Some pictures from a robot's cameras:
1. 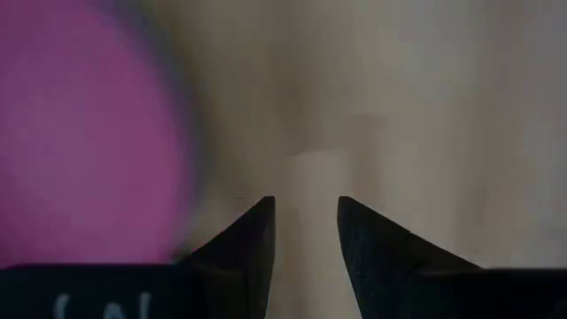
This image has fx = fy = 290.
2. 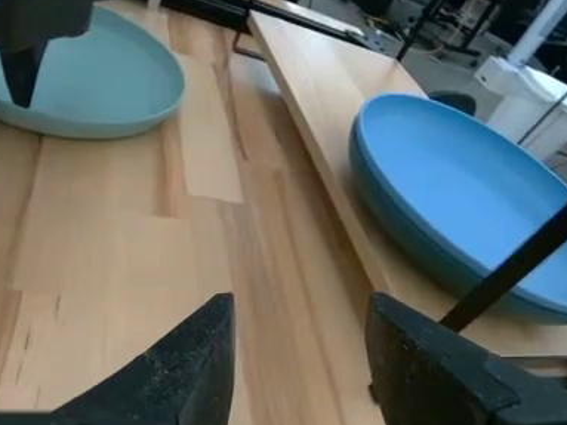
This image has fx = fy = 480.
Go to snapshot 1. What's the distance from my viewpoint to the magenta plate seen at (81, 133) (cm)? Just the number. 19.4
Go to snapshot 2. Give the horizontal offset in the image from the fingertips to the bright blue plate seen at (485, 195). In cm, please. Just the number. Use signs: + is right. 16.2
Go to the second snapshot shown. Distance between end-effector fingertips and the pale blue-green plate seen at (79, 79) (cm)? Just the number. 32.5
